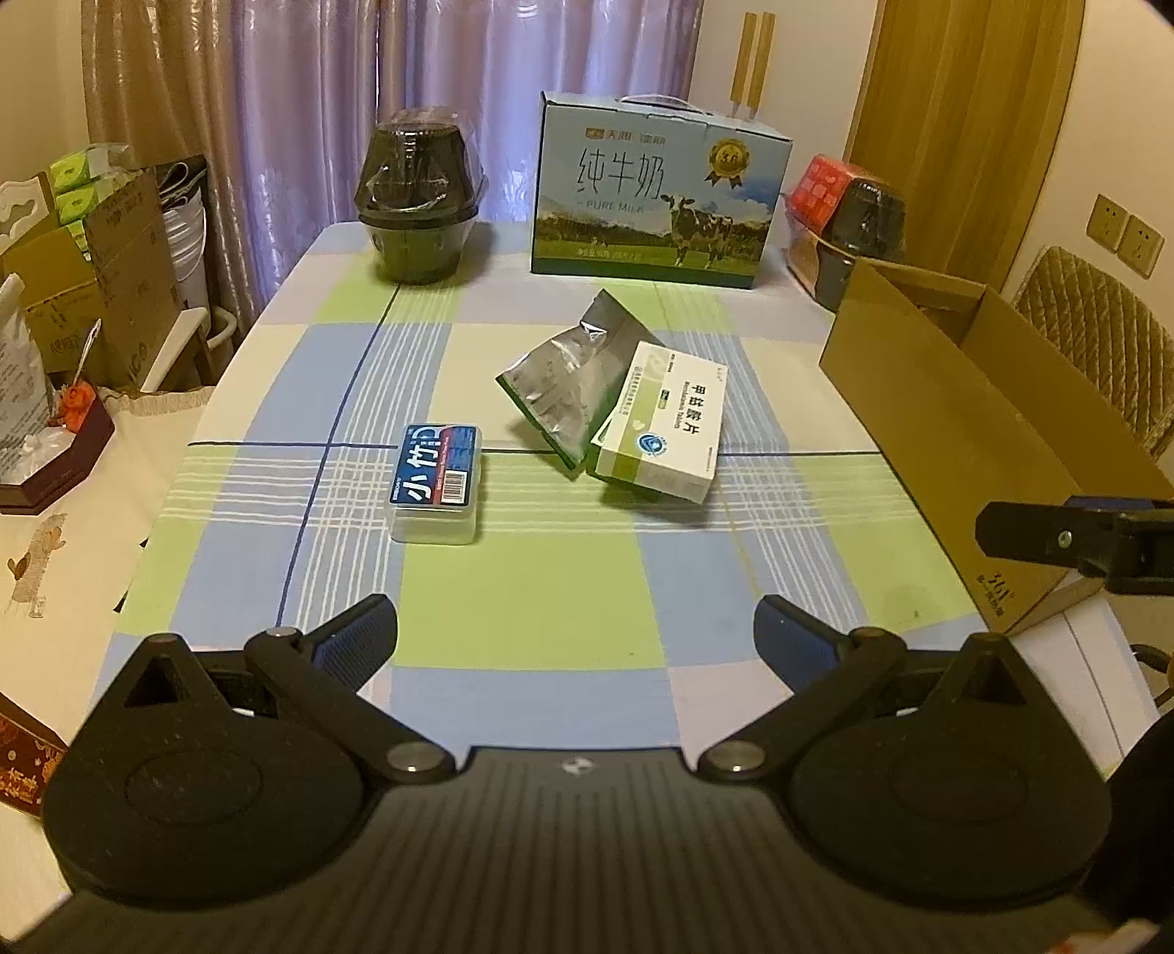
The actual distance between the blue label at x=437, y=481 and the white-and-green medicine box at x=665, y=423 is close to fifteen centimetres.
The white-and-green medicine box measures seven centimetres across.
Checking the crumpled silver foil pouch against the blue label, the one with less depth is the blue label.
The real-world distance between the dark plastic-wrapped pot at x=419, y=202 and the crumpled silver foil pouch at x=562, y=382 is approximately twenty-six centimetres.
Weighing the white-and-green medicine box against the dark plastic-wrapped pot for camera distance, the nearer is the white-and-green medicine box.
